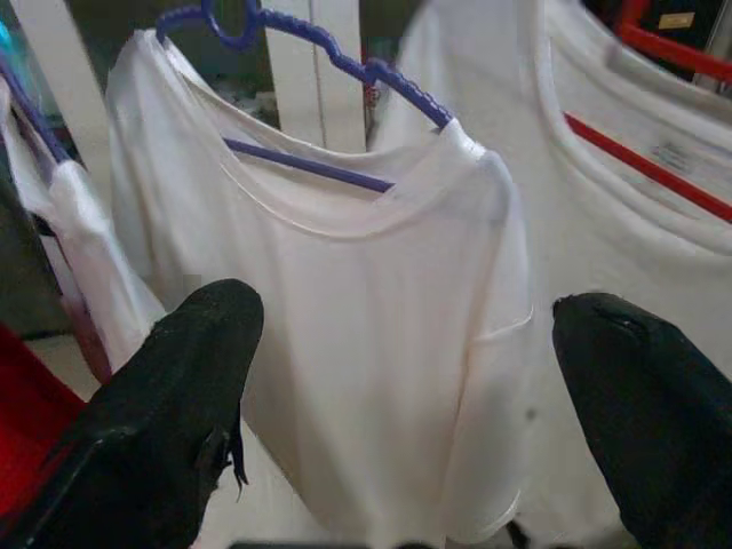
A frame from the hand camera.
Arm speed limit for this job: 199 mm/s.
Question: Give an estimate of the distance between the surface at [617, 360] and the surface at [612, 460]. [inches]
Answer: Around 0.7in, point to point.

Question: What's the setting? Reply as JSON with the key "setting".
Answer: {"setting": "a clothes rack or hanging area"}

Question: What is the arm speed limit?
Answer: 199 mm/s

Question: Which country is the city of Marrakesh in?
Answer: Marrakesh is in Morocco.

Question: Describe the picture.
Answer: White shirts hang on purple and red hangers, with two black gripper fingers reaching in from the bottom corners.

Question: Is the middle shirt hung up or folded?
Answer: Hung up

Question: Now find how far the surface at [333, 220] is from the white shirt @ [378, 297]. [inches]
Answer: Just about 2.3in.

